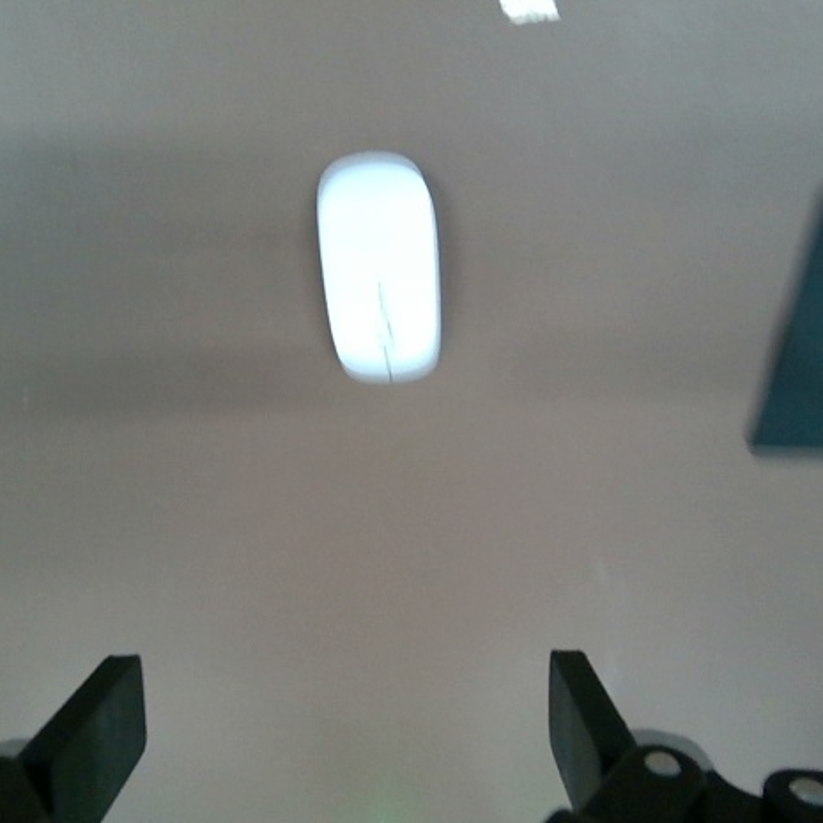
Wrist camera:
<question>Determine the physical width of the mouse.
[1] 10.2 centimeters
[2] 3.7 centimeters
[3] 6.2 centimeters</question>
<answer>3</answer>
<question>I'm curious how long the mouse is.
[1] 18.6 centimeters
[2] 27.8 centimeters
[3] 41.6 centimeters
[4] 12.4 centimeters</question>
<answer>4</answer>
